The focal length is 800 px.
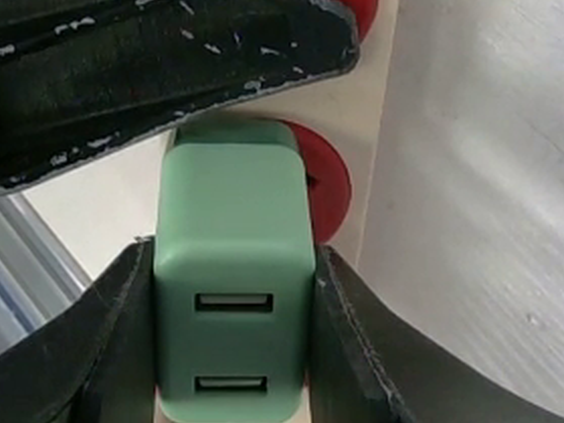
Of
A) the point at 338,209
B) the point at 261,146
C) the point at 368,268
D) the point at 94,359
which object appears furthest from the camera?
the point at 368,268

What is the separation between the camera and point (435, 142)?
18.4 centimetres

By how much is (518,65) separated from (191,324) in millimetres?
86

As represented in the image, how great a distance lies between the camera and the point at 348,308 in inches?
4.29

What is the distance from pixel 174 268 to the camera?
12.4 cm

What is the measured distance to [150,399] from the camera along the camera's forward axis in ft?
0.40

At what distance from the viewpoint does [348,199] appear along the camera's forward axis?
0.553ft

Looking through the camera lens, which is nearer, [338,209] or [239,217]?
[239,217]

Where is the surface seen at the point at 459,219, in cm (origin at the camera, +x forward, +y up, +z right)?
(18.8, -0.2, 4.1)

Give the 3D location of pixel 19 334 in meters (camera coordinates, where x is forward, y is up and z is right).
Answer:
(0.380, -0.059, -0.126)

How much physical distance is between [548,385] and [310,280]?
0.302ft

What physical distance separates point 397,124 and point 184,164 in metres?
0.07

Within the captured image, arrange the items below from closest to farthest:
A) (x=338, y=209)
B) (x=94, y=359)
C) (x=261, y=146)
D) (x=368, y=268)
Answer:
(x=94, y=359), (x=261, y=146), (x=338, y=209), (x=368, y=268)

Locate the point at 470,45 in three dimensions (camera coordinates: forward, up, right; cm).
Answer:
(16.8, 3.5, 4.0)

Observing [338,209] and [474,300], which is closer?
[338,209]

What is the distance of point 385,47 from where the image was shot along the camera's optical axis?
15.5 cm

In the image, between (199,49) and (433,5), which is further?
(433,5)

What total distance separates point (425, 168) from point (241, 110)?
53mm

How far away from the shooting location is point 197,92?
147mm

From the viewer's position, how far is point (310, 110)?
160 mm

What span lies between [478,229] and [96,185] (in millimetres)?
154

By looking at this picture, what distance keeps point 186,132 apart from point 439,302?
0.281 ft

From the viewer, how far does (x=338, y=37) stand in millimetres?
144
